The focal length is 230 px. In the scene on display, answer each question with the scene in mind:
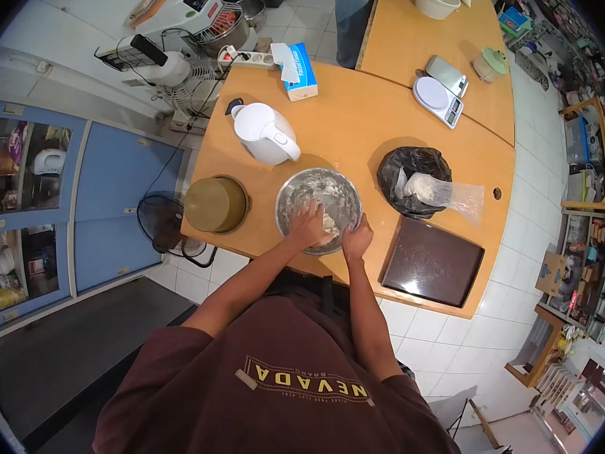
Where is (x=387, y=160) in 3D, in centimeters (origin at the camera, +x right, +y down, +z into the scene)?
(25.4, -19.9, 64.1)

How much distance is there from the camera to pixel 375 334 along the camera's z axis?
1.363 feet

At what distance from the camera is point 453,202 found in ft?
1.765

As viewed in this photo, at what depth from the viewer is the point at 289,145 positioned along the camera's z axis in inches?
21.44

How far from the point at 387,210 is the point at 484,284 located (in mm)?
493

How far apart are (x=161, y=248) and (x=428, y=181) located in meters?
1.398

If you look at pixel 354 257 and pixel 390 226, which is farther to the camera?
pixel 390 226

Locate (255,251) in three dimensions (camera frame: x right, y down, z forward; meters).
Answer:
(-0.152, 0.078, 0.743)

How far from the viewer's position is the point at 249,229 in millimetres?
749

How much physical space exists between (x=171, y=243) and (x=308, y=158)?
1024mm

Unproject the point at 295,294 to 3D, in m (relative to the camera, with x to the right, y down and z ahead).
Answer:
(-0.016, 0.153, 0.511)

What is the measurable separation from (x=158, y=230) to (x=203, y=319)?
1137 mm

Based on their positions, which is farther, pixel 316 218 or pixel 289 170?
pixel 289 170

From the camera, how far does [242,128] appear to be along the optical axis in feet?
1.699

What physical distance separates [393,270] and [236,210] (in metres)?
0.550

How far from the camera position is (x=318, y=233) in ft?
1.942

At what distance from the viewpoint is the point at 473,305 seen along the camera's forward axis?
2.234 feet

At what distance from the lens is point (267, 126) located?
0.508 meters

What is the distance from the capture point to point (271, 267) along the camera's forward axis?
1.557 feet

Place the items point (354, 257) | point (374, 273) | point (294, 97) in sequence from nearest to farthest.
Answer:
point (354, 257) < point (294, 97) < point (374, 273)

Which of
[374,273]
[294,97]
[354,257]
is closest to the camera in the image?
[354,257]

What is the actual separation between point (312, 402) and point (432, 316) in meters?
1.563
